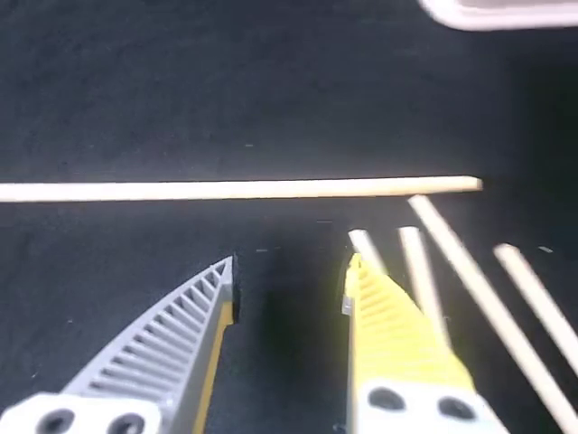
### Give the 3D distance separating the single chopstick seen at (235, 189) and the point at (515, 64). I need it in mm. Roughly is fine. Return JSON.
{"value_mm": 107}

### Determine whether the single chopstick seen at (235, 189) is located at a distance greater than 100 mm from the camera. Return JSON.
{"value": true}

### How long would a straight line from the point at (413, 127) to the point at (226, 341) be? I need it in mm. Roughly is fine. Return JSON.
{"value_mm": 97}

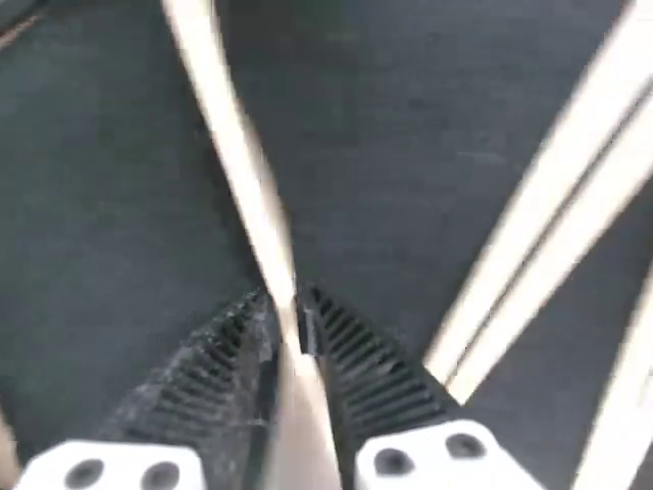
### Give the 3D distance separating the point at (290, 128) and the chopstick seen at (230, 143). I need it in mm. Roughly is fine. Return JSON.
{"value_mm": 16}

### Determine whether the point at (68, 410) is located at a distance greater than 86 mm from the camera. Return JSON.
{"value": true}

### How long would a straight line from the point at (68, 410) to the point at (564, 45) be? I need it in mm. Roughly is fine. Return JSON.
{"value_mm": 161}

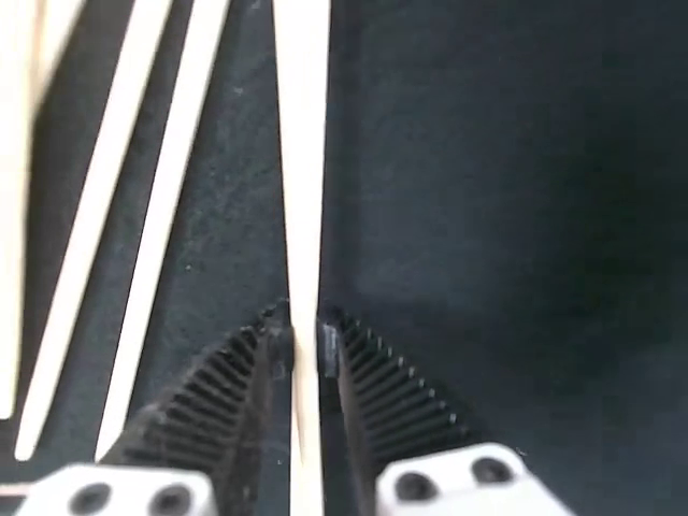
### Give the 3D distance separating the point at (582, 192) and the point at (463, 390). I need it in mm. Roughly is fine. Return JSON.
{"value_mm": 67}

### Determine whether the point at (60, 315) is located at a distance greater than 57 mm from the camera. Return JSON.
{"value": true}

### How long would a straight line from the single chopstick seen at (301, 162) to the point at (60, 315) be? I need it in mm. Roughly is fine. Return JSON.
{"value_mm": 77}

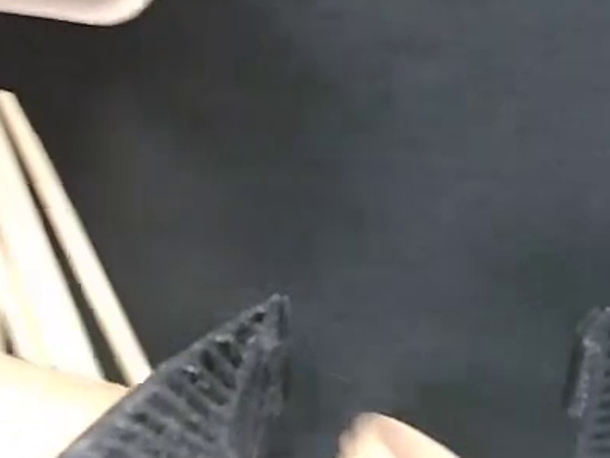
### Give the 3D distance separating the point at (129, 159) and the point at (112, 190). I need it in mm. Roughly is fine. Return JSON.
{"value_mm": 12}

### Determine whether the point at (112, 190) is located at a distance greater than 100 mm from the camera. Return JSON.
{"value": true}

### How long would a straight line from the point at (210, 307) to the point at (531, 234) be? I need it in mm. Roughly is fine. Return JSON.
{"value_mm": 110}

